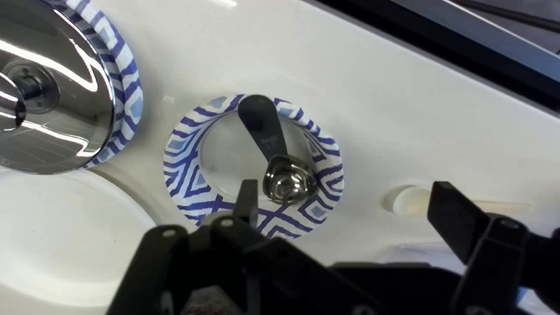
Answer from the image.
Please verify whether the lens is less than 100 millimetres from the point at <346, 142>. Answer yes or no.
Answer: No
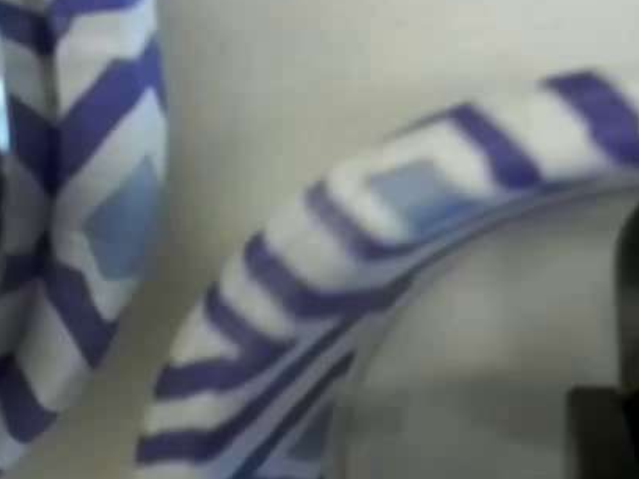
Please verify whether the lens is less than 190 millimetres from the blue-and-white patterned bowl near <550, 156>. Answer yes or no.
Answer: Yes
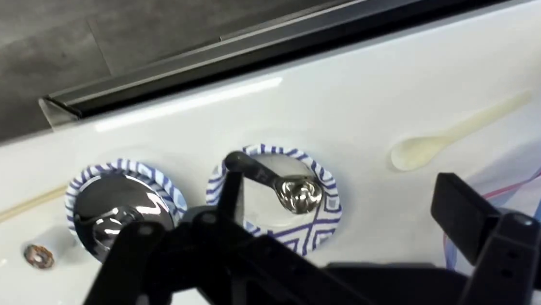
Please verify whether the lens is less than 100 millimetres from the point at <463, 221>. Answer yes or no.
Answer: No
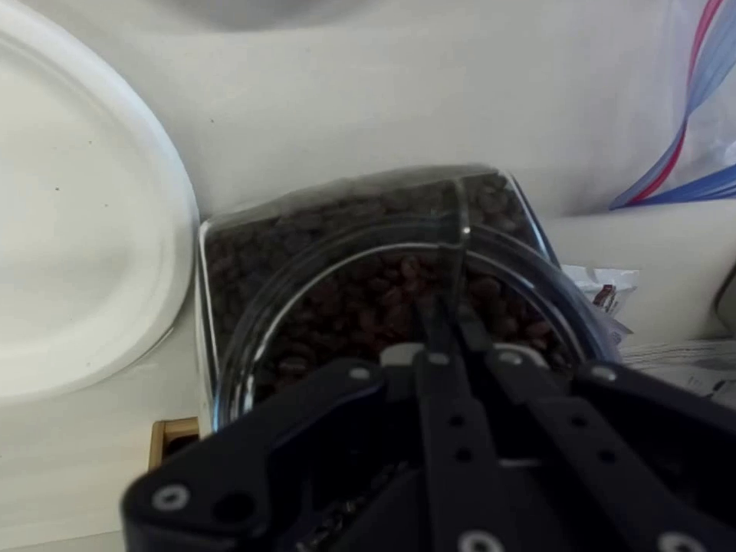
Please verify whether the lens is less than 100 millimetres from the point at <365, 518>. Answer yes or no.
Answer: Yes
